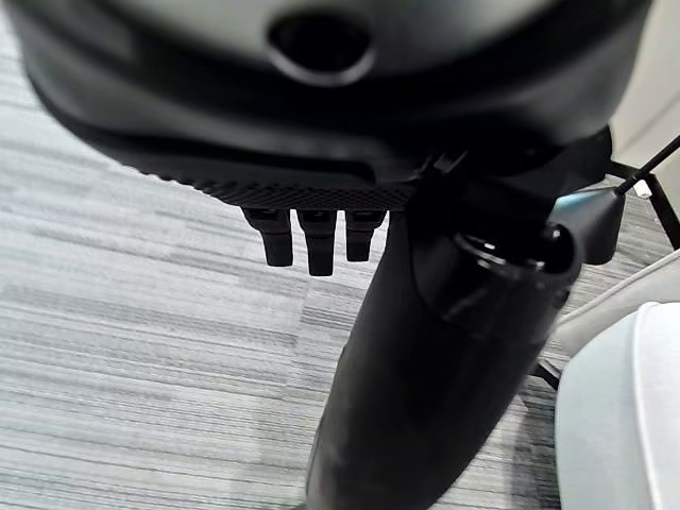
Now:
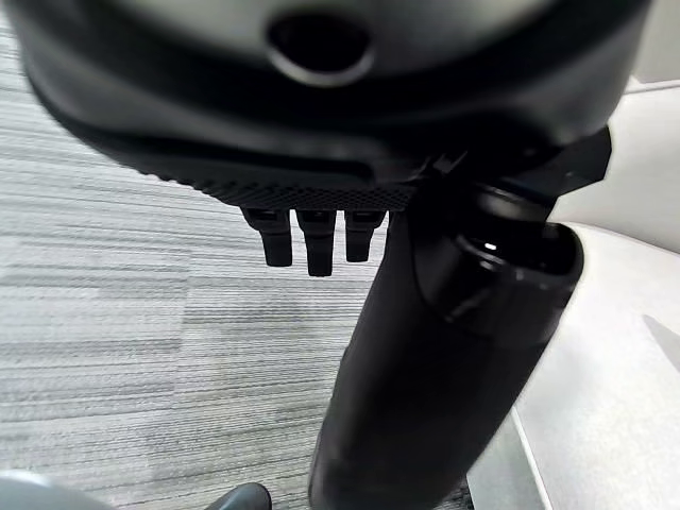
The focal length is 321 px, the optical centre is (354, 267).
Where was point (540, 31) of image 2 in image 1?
on the gripper
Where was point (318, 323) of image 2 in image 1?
hidden
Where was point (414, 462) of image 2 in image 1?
on the gripper
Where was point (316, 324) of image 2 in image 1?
hidden
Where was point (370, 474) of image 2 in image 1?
on the gripper
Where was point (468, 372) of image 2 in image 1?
on the gripper
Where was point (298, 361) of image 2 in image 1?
hidden
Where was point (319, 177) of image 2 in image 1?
on the gripper
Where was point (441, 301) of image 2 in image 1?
on the gripper
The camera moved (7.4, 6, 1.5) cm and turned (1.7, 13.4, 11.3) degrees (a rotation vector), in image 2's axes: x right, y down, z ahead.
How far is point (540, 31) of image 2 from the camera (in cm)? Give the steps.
In image 1: it moves with the camera, so can't triangulate
Estimated depth ≈ 4.2 cm
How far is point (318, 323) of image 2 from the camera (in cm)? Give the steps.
In image 1: hidden, so can't triangulate
Estimated depth ≈ 63.0 cm
